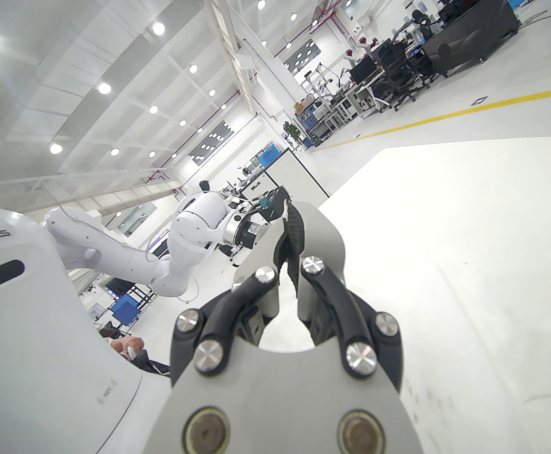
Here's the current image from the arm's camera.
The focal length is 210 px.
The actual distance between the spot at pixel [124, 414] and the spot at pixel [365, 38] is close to 8292 mm.
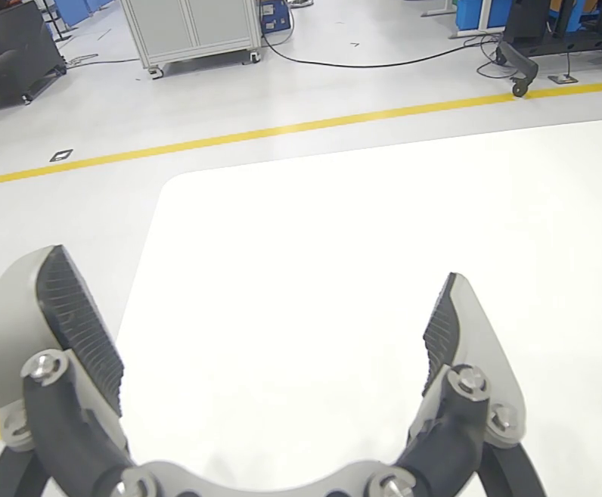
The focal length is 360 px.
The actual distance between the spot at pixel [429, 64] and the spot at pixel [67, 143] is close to 2370 mm.
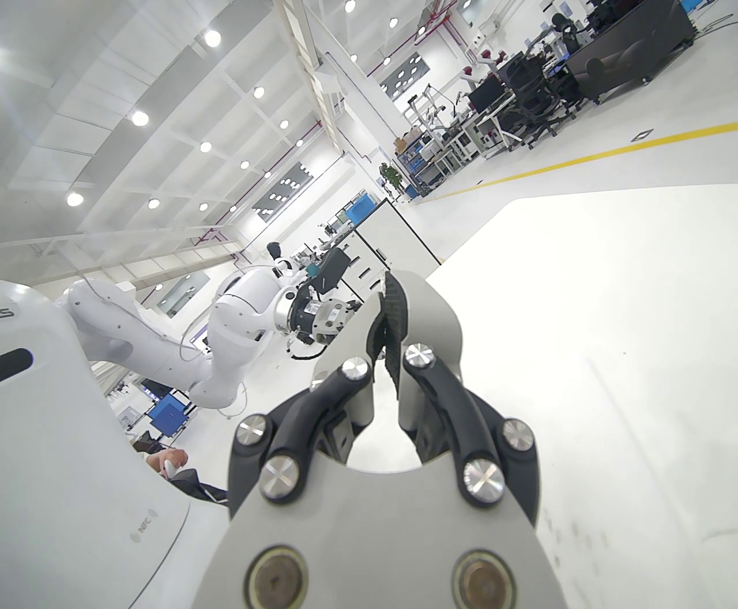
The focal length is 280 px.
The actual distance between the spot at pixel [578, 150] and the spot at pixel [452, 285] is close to 2932 mm.
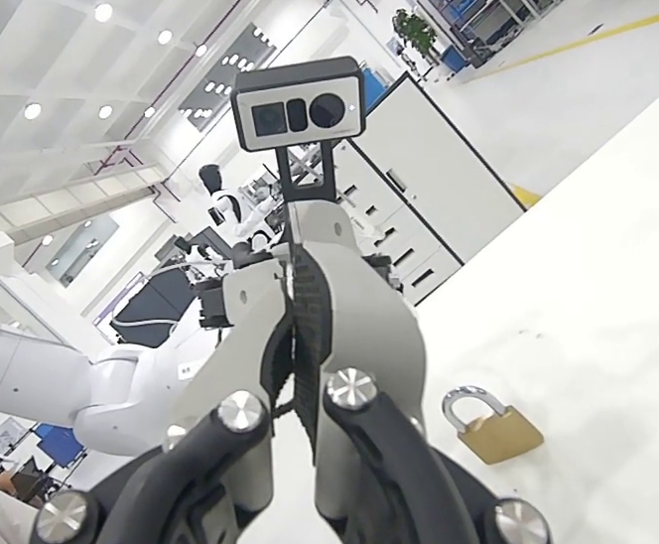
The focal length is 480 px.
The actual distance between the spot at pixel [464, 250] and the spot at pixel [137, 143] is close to 5495 mm.
